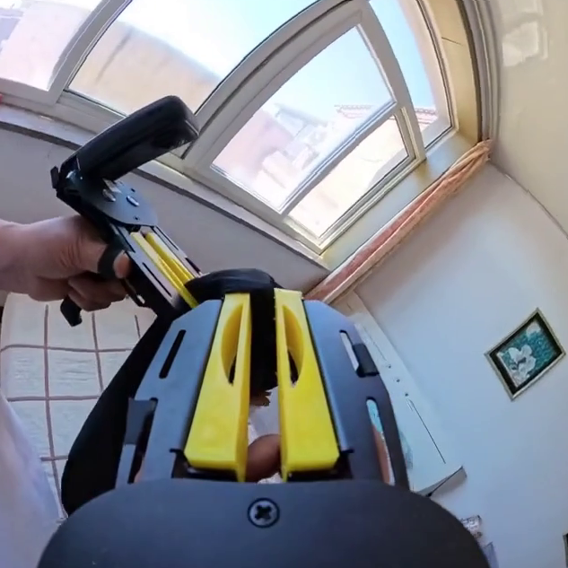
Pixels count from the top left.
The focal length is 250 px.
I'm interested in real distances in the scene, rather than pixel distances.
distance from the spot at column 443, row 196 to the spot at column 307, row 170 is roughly 149 centimetres
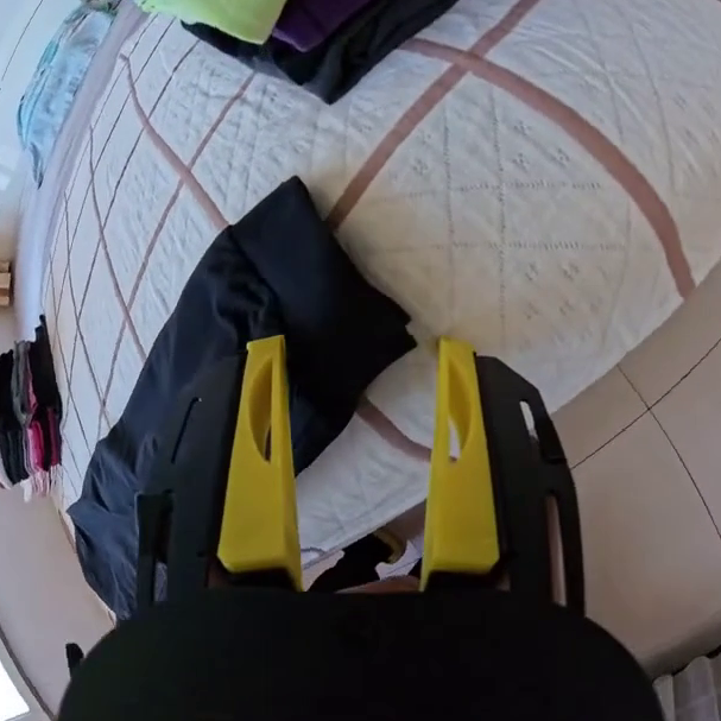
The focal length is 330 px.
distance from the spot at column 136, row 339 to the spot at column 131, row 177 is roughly 25 centimetres
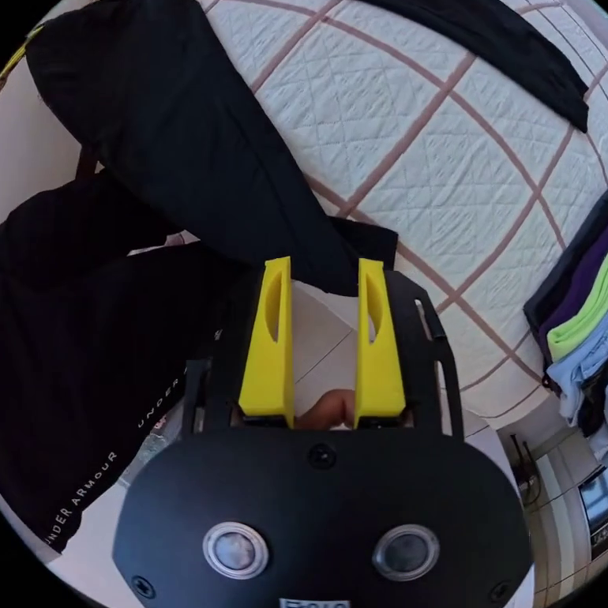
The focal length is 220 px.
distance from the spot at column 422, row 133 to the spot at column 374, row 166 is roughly 8 centimetres
